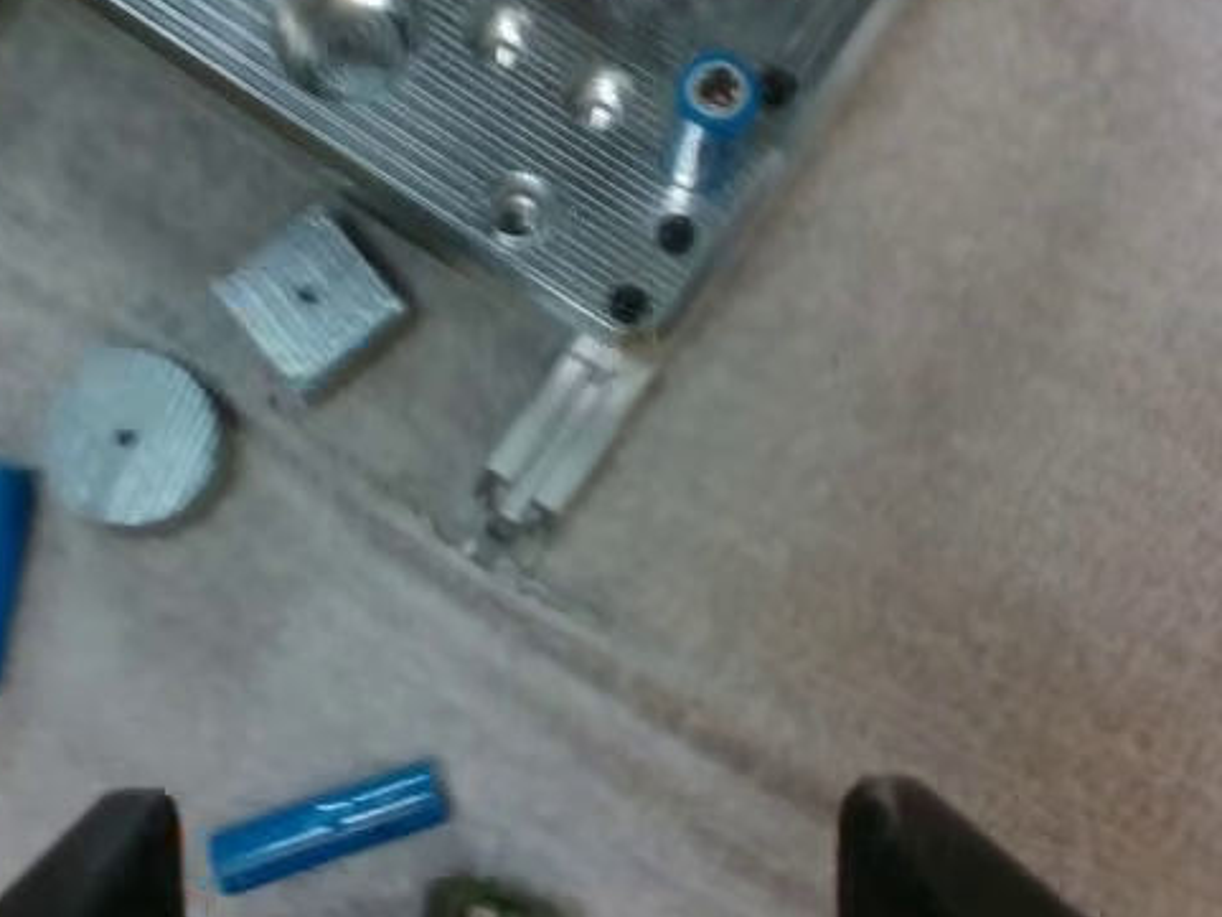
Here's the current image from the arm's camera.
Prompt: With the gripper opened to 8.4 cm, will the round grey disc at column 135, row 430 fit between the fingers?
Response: Yes.

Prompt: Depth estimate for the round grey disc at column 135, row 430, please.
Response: 0.427 m.

